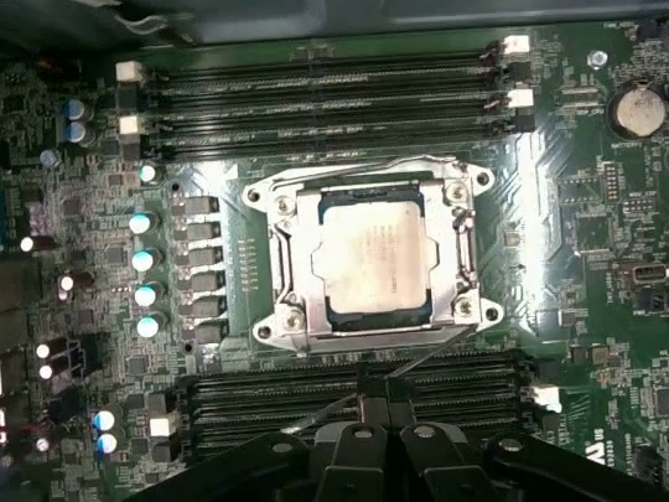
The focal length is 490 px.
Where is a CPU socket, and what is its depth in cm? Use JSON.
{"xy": [374, 269], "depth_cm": 19.7}
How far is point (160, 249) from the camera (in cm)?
20.3
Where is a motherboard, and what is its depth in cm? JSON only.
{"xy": [221, 229], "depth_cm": 20.3}
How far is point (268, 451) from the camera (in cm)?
10.4
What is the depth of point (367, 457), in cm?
10.1
